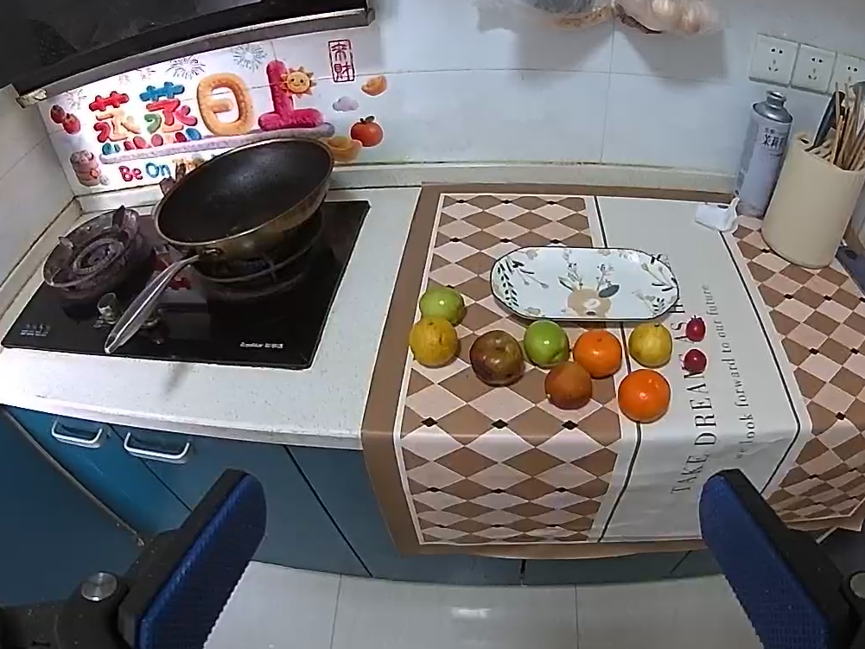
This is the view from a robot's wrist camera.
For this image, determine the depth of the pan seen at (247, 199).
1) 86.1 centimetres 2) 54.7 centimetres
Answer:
1
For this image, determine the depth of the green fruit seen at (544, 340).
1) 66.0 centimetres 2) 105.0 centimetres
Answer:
1
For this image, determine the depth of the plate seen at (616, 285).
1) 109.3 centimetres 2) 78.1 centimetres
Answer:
2
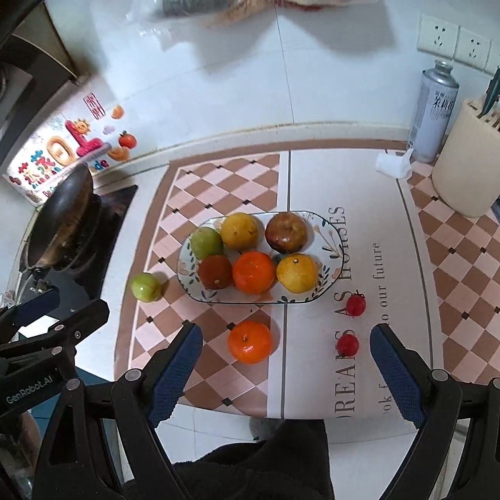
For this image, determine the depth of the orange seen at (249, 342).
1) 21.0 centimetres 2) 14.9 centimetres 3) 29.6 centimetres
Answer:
3
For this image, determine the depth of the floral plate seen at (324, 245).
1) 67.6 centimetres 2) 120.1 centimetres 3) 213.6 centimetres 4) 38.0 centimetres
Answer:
4
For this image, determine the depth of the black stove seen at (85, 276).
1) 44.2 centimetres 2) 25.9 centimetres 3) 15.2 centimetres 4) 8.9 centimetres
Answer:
1
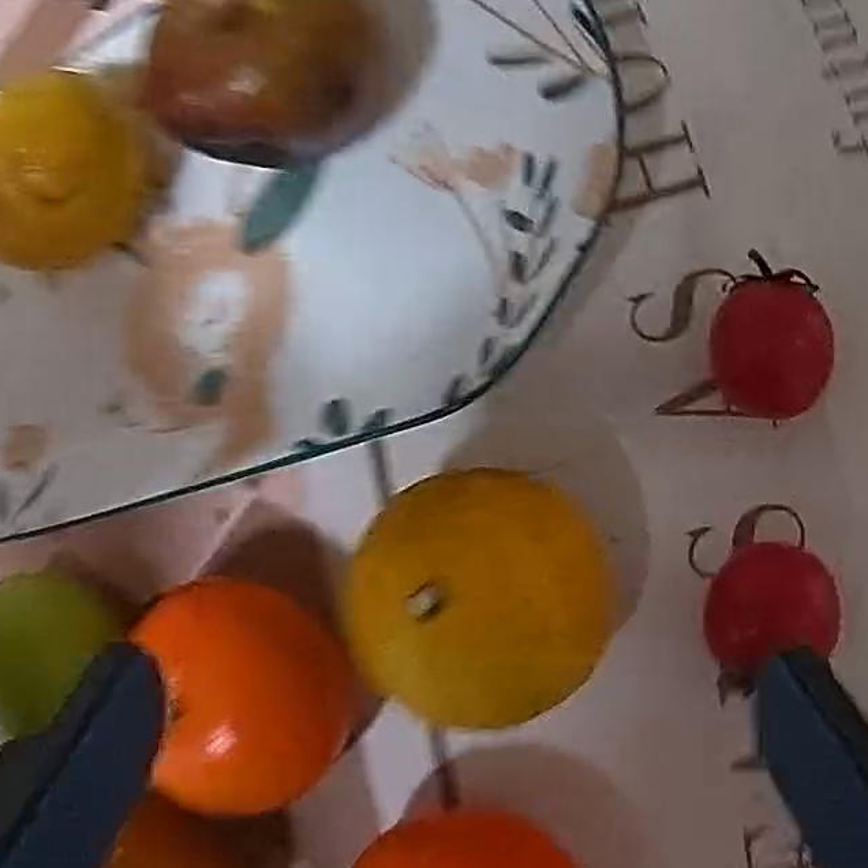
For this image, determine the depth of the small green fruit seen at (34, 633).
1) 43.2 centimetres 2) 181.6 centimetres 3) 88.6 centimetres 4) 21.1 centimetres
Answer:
4
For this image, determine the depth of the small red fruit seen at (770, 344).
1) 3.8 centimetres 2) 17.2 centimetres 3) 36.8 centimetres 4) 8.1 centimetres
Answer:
2
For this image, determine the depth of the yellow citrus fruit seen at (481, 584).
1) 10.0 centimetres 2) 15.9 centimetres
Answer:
2
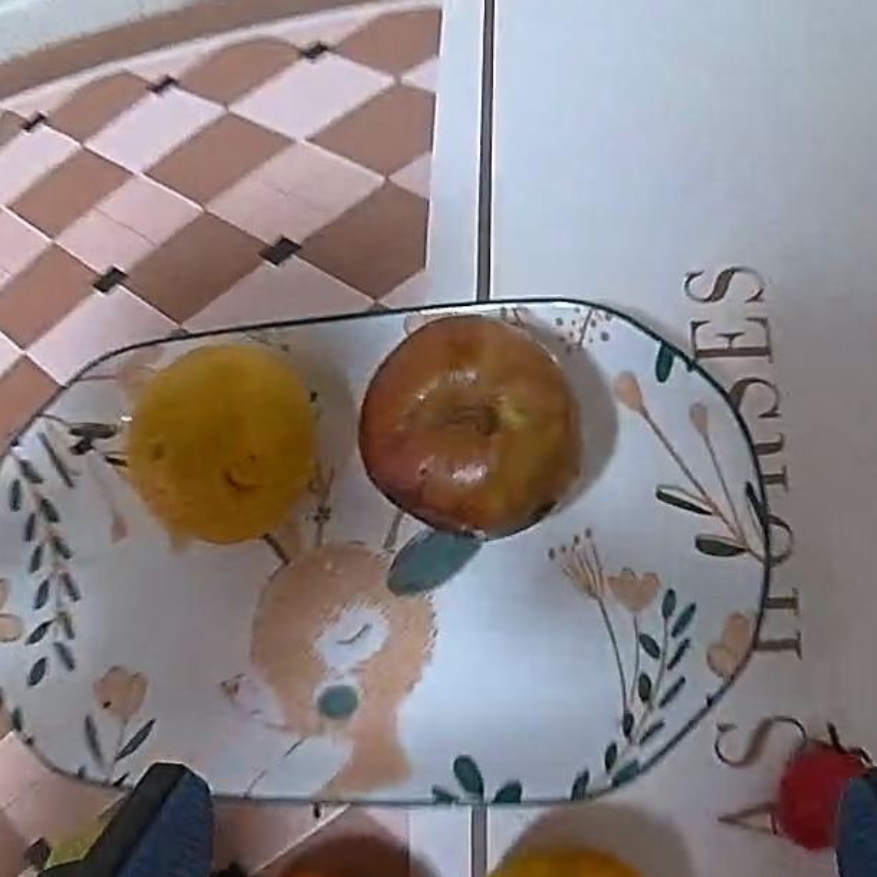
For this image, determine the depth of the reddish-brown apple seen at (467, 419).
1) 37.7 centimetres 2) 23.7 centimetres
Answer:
2
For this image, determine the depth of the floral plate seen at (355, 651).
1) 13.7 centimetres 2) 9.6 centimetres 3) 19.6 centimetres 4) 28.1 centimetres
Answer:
4
